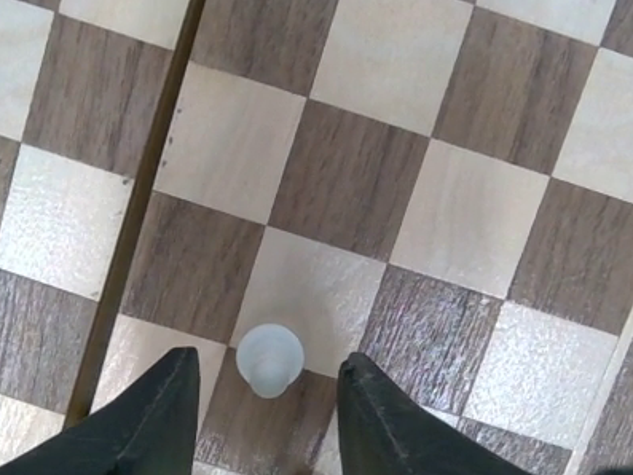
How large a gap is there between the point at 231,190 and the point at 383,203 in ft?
0.116

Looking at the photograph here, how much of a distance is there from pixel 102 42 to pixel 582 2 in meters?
0.109

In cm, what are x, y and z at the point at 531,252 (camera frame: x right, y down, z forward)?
(5.1, 0.4, 16.6)

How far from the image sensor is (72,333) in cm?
16.4

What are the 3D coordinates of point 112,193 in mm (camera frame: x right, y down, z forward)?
(-48, -10, 161)

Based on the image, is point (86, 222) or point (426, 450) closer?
point (426, 450)

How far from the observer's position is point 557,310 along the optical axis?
0.168 m

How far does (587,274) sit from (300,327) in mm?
69

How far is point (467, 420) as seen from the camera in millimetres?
170

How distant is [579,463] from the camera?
0.565 ft

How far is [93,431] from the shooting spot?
9.3cm

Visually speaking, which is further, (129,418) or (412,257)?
(412,257)

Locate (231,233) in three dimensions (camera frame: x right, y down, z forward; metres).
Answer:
(-0.020, -0.001, 0.162)

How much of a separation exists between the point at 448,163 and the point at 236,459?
0.088m

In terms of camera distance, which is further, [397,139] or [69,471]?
[397,139]

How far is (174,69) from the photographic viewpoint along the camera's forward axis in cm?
15.8

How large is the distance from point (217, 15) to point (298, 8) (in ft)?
0.060

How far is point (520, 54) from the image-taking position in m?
0.161

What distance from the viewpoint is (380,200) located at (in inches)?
6.42

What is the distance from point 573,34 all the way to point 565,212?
40 mm

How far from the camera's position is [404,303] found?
0.544 feet
